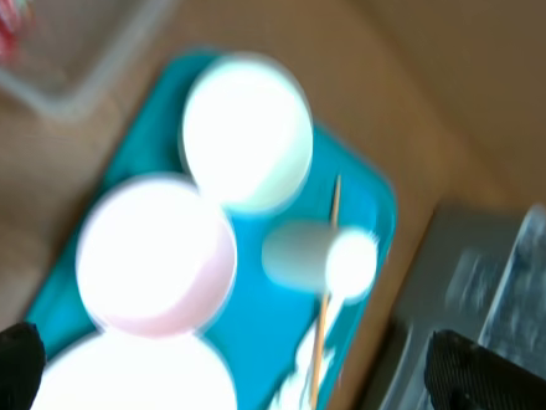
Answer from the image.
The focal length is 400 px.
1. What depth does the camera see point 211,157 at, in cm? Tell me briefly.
The camera sees point 211,157 at a depth of 31.4 cm.
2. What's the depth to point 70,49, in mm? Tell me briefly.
The camera sees point 70,49 at a depth of 287 mm.
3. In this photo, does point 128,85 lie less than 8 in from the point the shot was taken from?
no
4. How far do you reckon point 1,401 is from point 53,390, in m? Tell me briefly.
Point 1,401 and point 53,390 sit about 0.250 m from each other.
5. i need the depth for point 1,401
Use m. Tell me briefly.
Seen from the camera, point 1,401 lies at a depth of 0.077 m.
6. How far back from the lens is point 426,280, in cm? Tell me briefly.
In this image, the depth of point 426,280 is roughly 48.9 cm.
